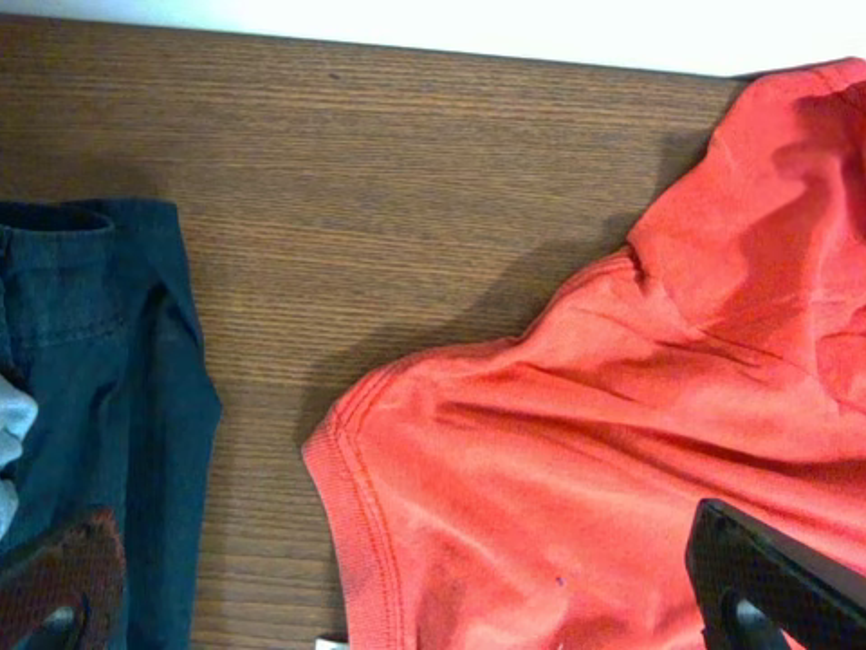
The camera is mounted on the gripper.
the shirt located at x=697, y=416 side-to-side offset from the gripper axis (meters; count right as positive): 0.119
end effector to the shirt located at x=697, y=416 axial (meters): 0.130
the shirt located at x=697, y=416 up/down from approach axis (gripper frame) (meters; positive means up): -0.067
